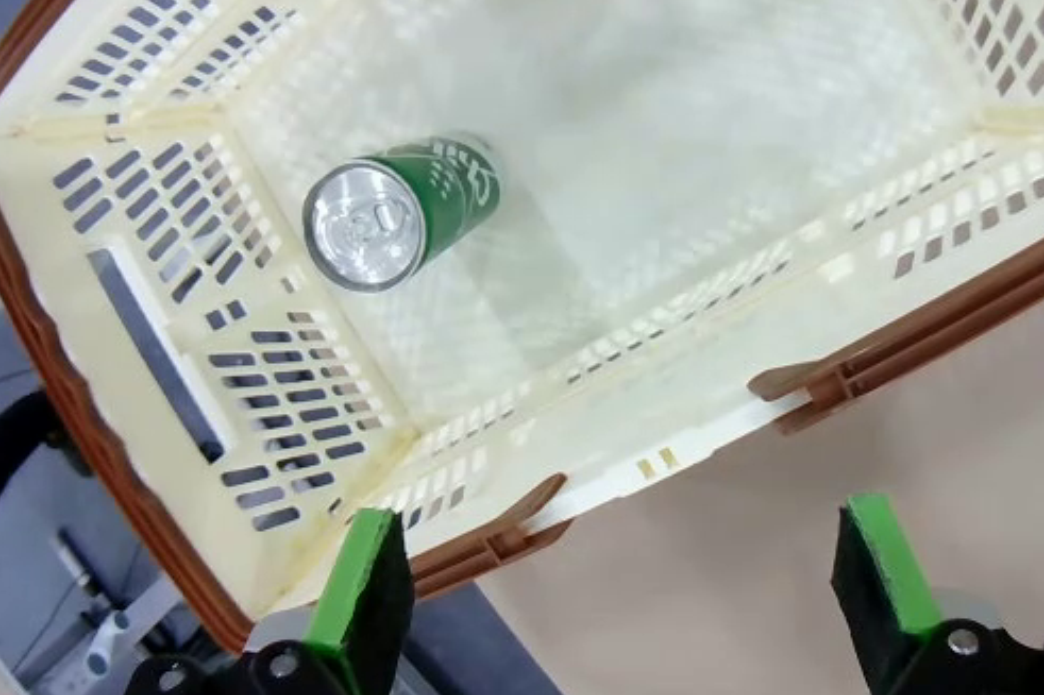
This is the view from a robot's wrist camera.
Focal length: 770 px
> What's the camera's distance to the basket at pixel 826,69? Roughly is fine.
0.37 metres.
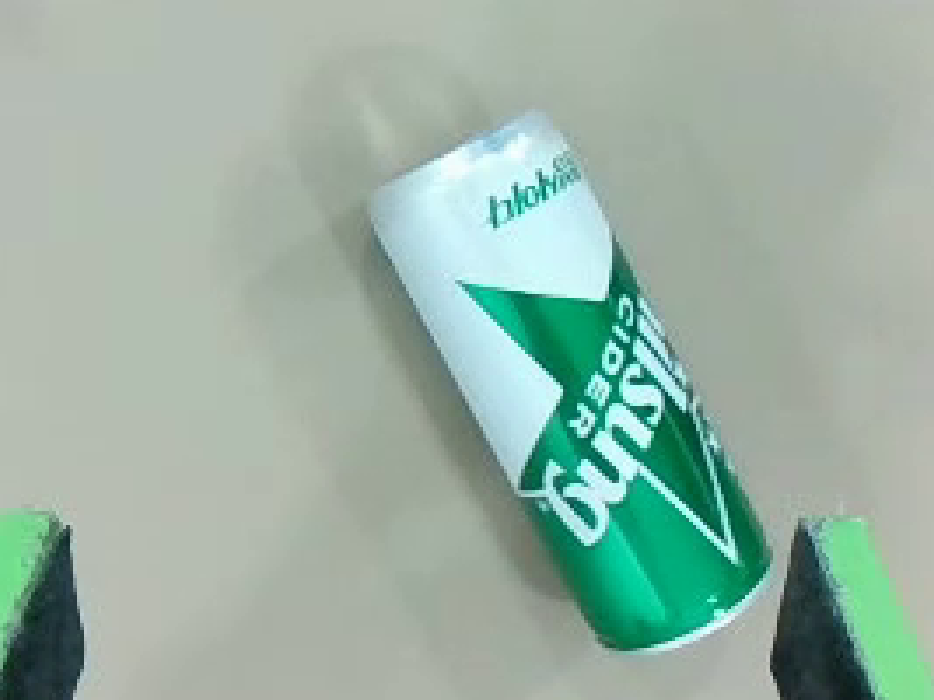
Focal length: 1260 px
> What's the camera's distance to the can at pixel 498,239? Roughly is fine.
0.29 metres.
